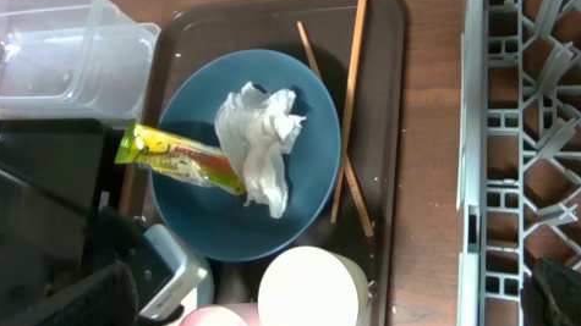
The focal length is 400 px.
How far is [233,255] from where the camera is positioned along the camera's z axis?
360 millimetres

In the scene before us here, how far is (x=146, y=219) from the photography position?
0.464m

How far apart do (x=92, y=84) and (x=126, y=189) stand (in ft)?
0.416

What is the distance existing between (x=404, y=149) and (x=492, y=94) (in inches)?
3.56

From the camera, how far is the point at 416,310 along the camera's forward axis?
33.3 cm

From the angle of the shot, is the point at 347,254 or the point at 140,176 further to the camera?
the point at 140,176

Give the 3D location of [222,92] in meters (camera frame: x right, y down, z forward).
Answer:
(-0.073, -0.077, 0.433)

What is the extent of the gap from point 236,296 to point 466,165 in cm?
26.0

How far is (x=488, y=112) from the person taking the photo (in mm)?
323

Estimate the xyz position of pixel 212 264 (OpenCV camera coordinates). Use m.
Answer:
(-0.079, 0.104, 0.418)

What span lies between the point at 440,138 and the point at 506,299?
0.143 meters

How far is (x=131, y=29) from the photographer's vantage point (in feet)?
1.526

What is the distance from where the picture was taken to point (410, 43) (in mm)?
379

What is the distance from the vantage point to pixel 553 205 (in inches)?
11.36

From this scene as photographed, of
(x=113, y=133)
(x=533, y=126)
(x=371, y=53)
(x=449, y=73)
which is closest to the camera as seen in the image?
(x=533, y=126)

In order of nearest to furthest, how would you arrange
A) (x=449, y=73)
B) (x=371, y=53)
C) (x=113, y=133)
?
1. (x=449, y=73)
2. (x=371, y=53)
3. (x=113, y=133)

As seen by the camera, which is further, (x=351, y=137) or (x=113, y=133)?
(x=113, y=133)

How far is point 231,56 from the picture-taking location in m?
0.400

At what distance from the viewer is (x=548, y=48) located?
0.317 m

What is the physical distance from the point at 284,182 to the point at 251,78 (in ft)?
0.387

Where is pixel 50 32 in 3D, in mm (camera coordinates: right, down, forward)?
(-334, -183, 575)

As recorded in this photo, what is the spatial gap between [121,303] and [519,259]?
0.297 meters
